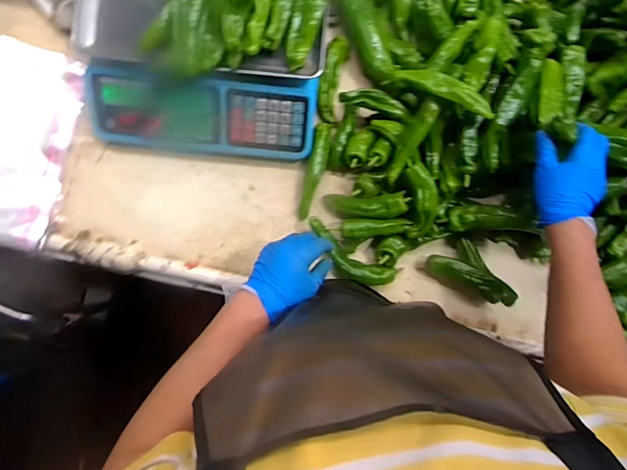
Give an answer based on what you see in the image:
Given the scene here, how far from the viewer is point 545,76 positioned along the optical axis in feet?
1.870

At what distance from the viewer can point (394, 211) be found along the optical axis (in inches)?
23.88

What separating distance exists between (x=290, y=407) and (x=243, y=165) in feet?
1.534

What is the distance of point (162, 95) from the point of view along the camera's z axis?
0.604 m

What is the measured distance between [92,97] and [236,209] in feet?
0.875

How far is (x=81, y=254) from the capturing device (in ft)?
2.063

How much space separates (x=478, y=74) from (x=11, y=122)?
0.714m

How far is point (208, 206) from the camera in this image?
2.184ft

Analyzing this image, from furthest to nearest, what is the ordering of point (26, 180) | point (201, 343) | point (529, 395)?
point (26, 180) > point (201, 343) > point (529, 395)

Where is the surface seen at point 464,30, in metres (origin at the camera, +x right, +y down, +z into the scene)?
(0.216, -0.292, 0.581)

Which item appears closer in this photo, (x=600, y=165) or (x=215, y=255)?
(x=600, y=165)

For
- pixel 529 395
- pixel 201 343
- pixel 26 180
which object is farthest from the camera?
pixel 26 180

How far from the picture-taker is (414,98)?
1.912 ft

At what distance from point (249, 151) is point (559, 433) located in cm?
52.7

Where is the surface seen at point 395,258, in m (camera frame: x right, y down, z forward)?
(0.129, 0.036, 0.639)

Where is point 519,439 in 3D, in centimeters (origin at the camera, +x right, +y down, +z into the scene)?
(13.4, 13.3, 26.5)

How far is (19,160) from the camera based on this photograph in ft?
2.097

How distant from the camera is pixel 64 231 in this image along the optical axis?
643mm

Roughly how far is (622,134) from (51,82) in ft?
2.813

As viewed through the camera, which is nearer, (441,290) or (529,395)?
(529,395)

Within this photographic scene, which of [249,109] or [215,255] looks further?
[215,255]

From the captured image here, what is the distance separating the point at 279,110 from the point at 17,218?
437 mm

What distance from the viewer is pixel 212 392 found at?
318 millimetres
